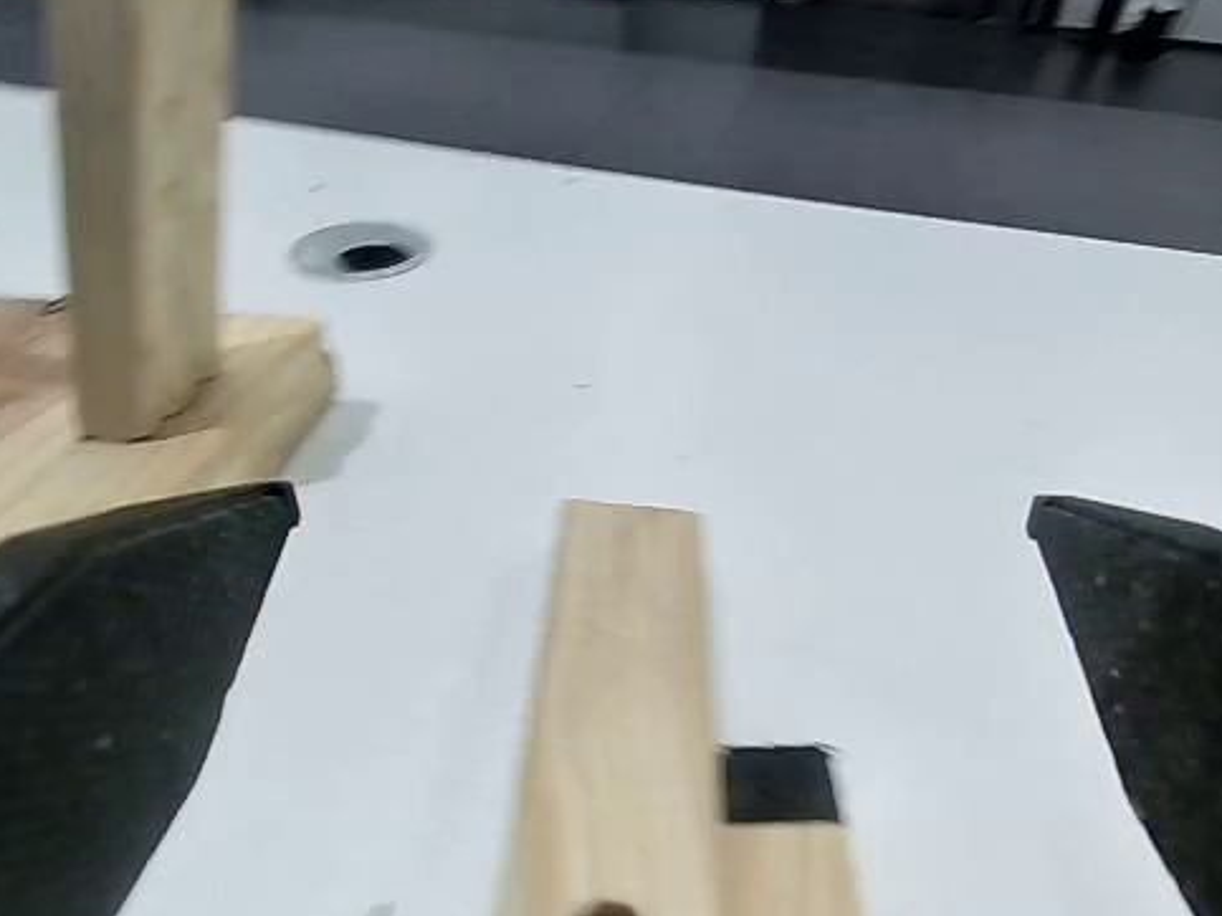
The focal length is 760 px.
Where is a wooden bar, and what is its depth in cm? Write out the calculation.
Position in the image: (618, 818)
Edge pixels: (527, 762), (717, 762)
Apparent size = 717 - 527 = 190 px
Actual size: about 3.4 cm
Distance from the camera = focal length * actual size / apparent size = 760 * 3.4 / 190 = 13.6 cm
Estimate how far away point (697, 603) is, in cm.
16.5
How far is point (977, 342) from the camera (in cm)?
30.3
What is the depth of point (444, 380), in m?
0.259
